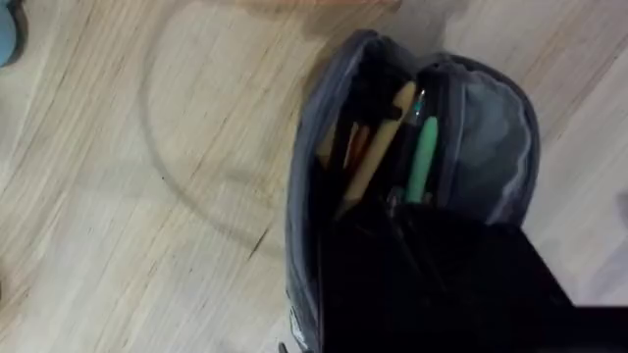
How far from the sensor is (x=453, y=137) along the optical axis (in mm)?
211

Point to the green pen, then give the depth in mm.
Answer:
[422,158], 215 mm

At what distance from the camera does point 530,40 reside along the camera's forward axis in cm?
22.8

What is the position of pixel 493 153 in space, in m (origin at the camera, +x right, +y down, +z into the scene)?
(0.101, -0.015, 0.198)

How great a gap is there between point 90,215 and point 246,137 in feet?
0.438

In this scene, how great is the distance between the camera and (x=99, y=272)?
27.9cm

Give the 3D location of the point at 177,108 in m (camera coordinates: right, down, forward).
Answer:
(-0.092, -0.049, 0.244)

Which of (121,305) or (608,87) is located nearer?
(608,87)

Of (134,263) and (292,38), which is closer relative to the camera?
(292,38)

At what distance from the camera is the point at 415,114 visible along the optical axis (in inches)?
7.90

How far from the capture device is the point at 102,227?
26.9 centimetres

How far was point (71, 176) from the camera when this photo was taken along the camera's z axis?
0.850ft

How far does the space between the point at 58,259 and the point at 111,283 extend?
0.144 feet

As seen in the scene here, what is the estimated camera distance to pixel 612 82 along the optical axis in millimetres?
233

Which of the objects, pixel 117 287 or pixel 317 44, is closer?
pixel 317 44

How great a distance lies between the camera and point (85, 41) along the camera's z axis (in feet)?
0.769

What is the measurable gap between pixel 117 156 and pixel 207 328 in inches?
6.00

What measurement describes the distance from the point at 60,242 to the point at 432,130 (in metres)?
0.281
